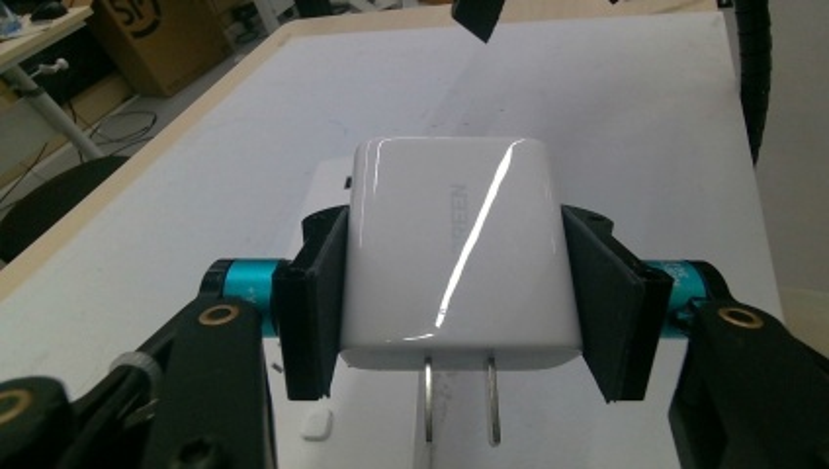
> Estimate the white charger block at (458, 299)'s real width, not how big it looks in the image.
About 5.0cm.
